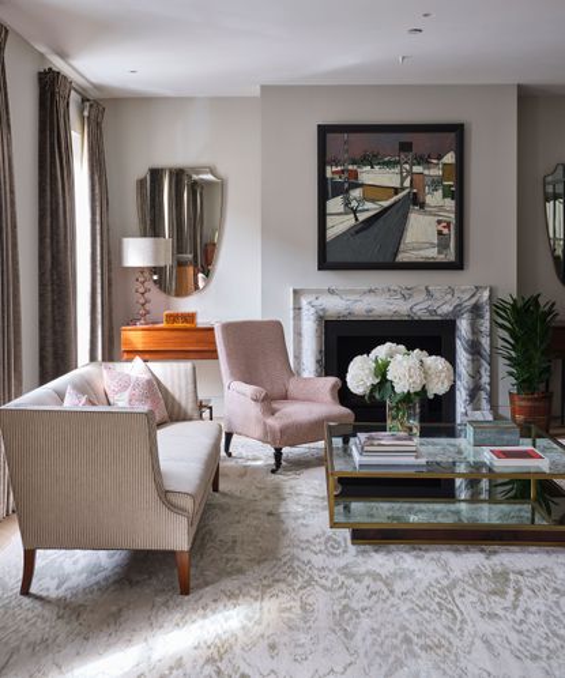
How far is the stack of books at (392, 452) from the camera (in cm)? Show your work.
Opposite edges: (351, 449), (420, 449)
Physical size ≈ 32.3 cm
Apparent size = 420 - 351 = 69 px
Focal length ≈ 830 px
Depth = focal length × physical size / apparent size = 830 × 32.3 / 69 = 388.5 cm
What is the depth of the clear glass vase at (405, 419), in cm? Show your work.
Opposite edges: (413, 401), (413, 436)
Physical size ≈ 17.6 cm
Apparent size = 436 - 401 = 35 px
Depth = focal length × physical size / apparent size = 830 × 17.6 / 35 = 417.4 cm
